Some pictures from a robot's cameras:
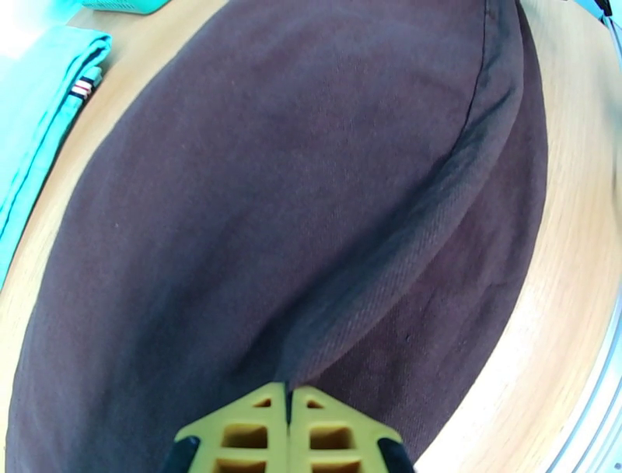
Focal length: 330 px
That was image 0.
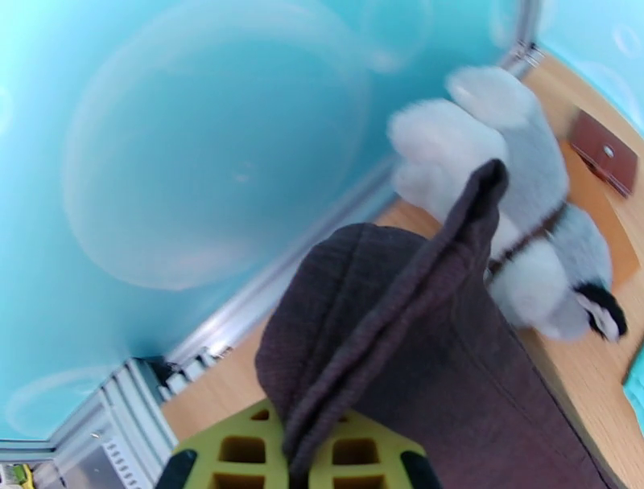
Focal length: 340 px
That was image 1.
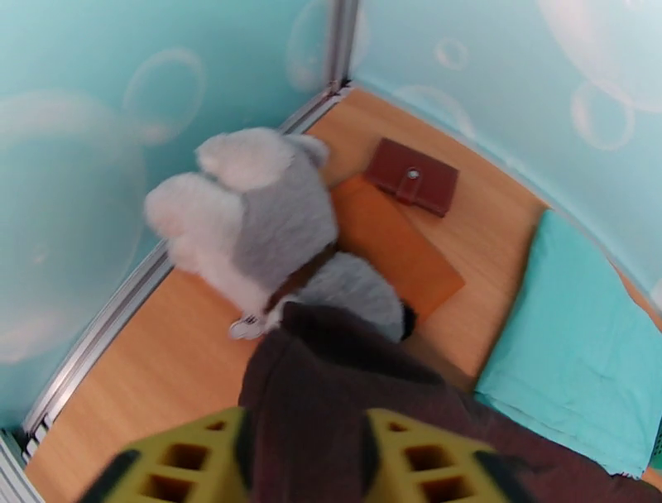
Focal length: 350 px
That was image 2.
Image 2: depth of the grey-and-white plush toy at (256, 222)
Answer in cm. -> 24.7 cm
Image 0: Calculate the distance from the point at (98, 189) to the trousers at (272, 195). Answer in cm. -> 10.4 cm
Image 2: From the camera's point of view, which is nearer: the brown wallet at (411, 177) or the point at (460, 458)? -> the point at (460, 458)
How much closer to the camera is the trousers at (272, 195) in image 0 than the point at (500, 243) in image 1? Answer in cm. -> 6.4 cm
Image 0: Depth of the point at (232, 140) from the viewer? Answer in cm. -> 16.1 cm
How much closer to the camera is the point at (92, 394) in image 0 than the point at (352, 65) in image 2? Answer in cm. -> 35.9 cm
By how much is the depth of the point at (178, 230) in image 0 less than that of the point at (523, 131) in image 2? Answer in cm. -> 24.3 cm
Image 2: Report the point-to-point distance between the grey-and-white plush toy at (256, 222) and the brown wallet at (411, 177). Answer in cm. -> 21.2 cm
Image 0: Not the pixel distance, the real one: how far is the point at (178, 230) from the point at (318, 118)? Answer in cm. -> 9.1 cm
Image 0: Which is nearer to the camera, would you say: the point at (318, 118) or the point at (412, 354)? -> the point at (412, 354)
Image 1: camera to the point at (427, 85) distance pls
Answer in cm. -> 33.5 cm
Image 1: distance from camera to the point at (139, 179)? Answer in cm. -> 21.0 cm
